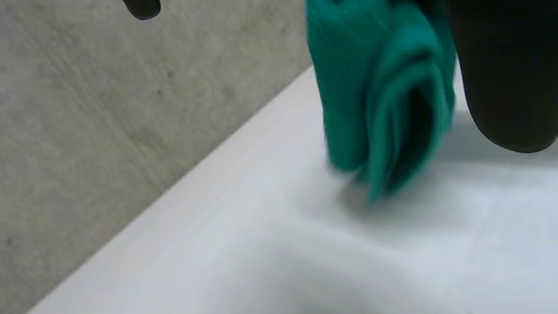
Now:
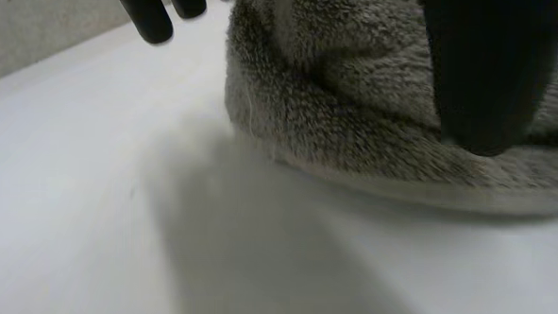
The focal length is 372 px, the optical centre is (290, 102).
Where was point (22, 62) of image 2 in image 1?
[28, 304]
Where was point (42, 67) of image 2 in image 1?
[55, 310]
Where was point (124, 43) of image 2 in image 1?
[140, 265]
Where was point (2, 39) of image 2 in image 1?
[4, 287]
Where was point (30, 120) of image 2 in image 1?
out of view
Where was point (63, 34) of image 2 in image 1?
[68, 257]
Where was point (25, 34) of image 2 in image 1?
[28, 273]
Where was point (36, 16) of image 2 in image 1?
[38, 250]
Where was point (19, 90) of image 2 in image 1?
out of view
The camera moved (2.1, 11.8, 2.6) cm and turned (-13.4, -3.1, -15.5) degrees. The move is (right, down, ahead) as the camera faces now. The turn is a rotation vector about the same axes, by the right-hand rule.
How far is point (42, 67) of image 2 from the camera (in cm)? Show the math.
Same point in image 1: (55, 310)
Lens distortion: small
Corrected for the turn = (55, 310) rotated by (13.4, 3.1, 15.5) degrees = (67, 146)
Parallax in y = 146 - 67 = 79 px
Pixels from centre = 146 - 102 = 44 px
Depth = (focal length * move down - pixels from centre * move ahead) / parallax = (372 * 11.8 - 44 * 2.6) / 79 = (4389.6 - 114.4) / 79 = 4275.2 / 79 = 54.1 cm
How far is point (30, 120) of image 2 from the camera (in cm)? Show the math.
Same point in image 1: out of view, so can't triangulate
Depth by eye: about 33.9 cm
